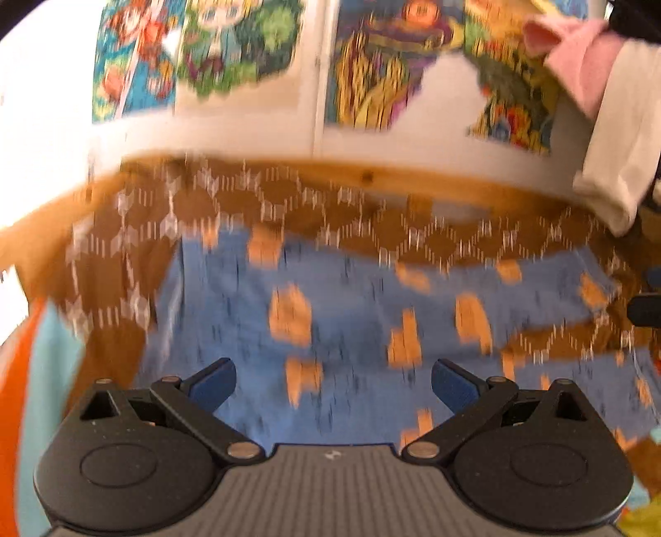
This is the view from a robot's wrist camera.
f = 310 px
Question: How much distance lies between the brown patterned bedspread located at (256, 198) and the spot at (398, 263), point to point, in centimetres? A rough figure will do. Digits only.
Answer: 24

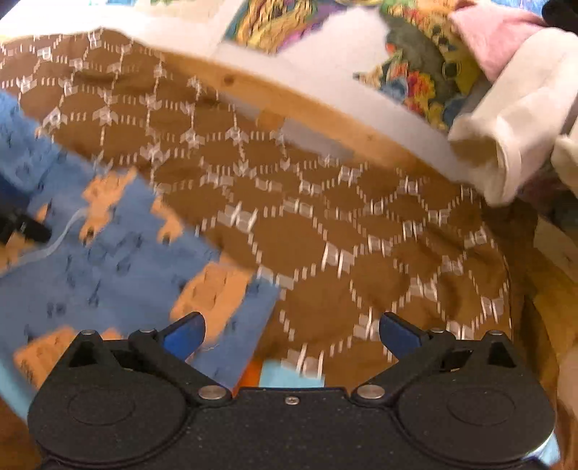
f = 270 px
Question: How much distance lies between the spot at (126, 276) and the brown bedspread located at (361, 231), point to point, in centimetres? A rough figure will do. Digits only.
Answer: 25

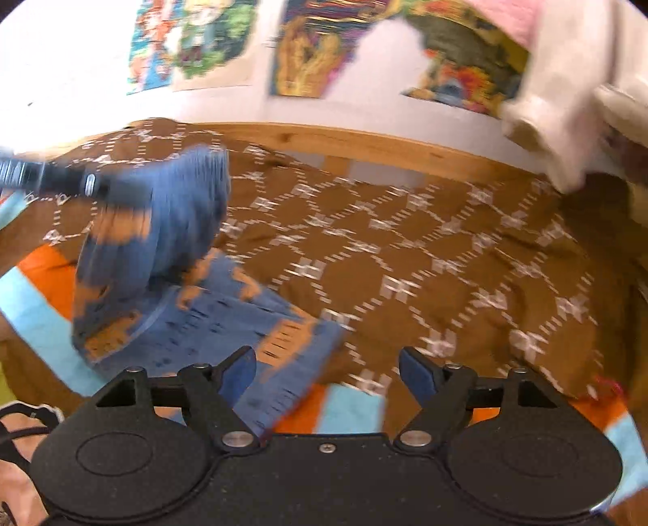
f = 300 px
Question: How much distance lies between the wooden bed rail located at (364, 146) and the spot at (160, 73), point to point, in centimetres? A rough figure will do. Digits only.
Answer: 64

